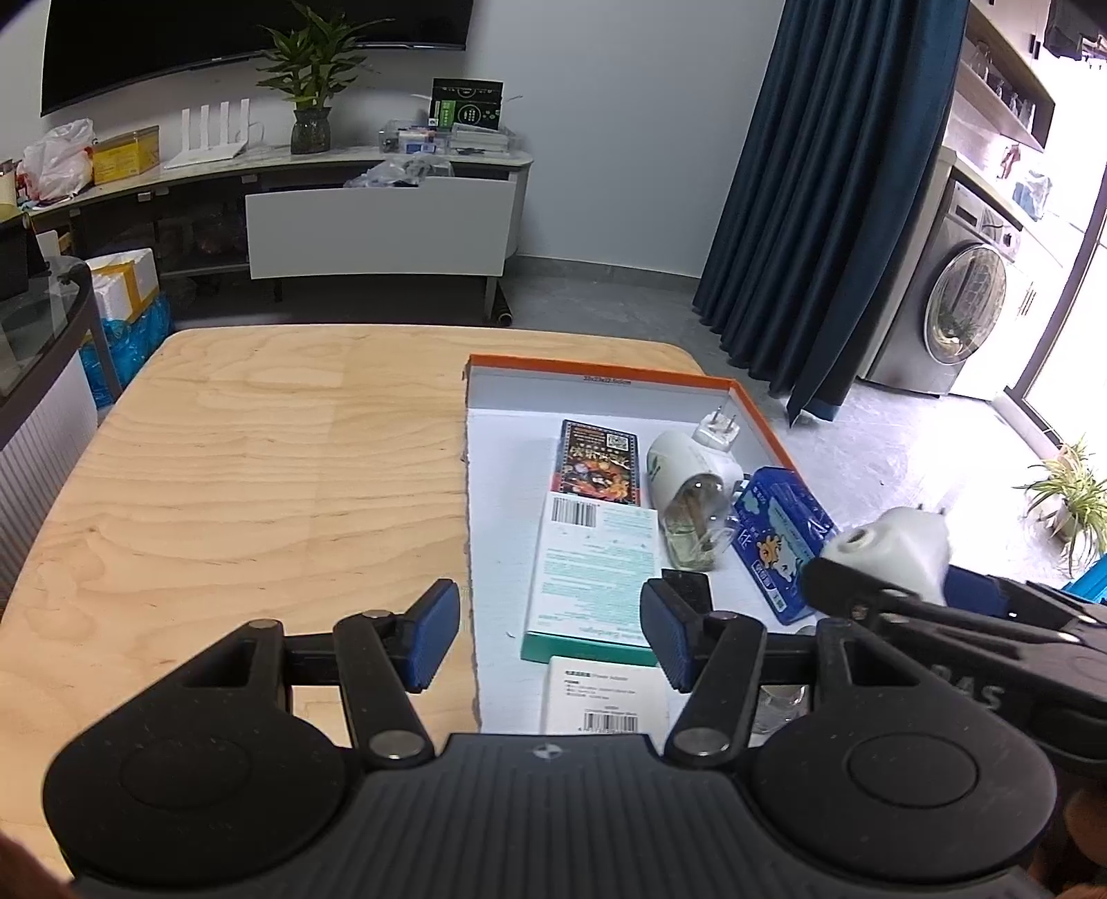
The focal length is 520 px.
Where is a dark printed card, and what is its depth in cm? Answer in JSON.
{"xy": [598, 458], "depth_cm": 36.0}
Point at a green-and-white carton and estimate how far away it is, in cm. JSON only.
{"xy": [594, 573], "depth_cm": 27.0}
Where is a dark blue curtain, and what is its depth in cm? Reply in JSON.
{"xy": [831, 171], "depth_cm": 99.0}
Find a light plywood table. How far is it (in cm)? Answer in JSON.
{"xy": [242, 469], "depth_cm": 32.2}
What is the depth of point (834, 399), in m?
1.199
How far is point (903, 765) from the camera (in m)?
0.046
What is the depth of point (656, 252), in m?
1.696
